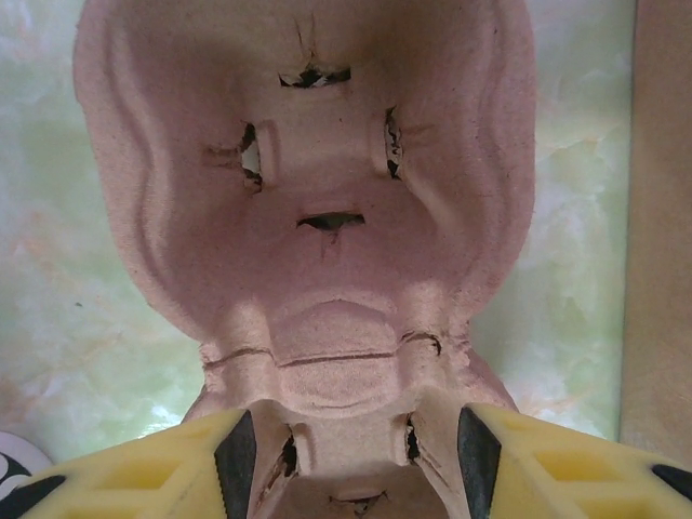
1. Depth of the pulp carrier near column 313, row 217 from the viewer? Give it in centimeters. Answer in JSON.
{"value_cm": 14.0}
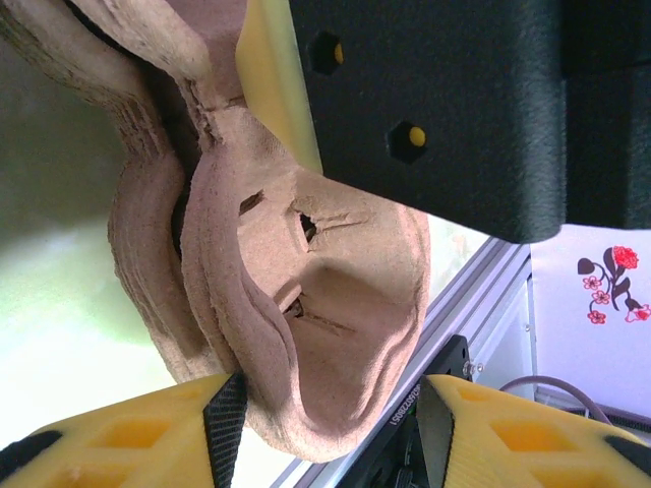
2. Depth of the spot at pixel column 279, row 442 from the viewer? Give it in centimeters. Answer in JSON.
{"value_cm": 10.1}
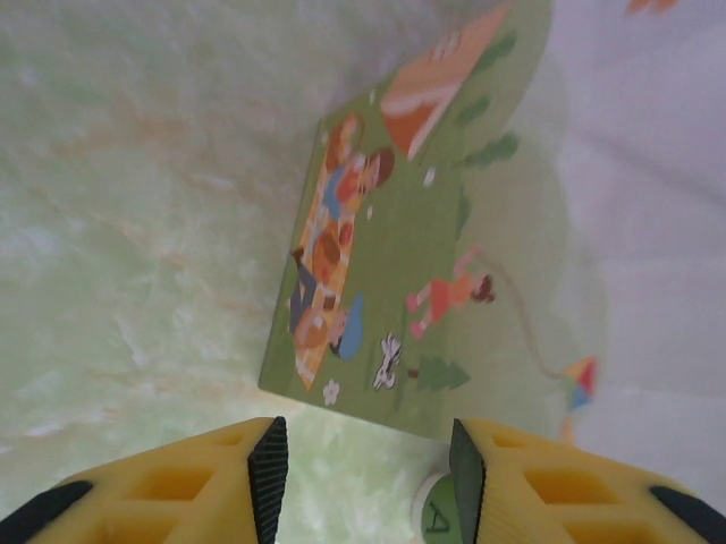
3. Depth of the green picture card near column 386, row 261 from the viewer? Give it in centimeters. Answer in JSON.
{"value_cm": 23.2}
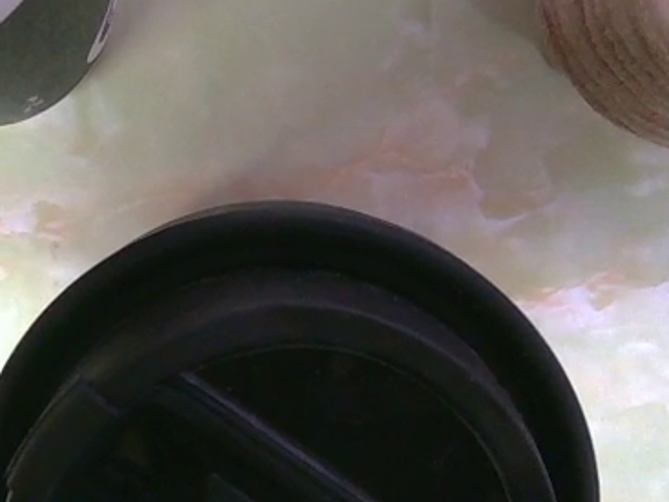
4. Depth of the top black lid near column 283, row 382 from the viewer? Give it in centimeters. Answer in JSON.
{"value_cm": 8.5}
